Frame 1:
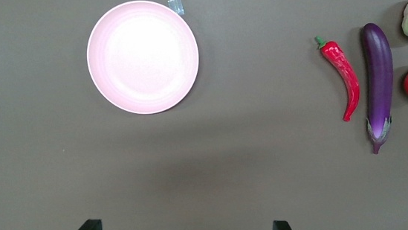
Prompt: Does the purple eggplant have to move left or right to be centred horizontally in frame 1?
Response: left

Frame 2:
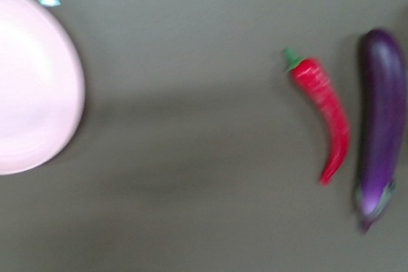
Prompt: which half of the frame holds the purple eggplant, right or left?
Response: right

